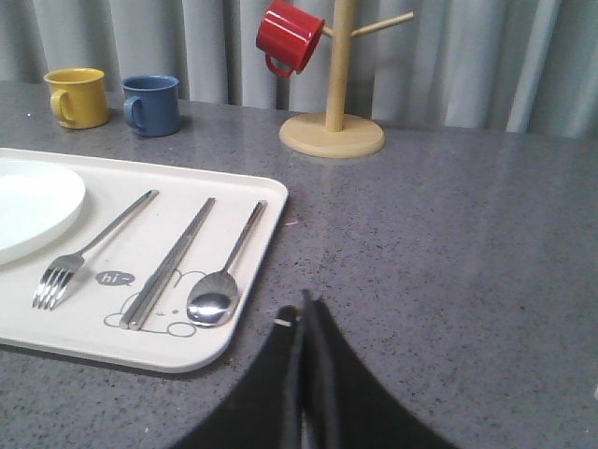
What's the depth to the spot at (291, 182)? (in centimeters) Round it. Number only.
54
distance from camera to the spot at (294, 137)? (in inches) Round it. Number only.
25
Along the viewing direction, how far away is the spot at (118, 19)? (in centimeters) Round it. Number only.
75
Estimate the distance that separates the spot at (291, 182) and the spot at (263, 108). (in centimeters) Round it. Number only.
28
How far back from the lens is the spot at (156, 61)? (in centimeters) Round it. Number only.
78
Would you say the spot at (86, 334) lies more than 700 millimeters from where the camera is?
no
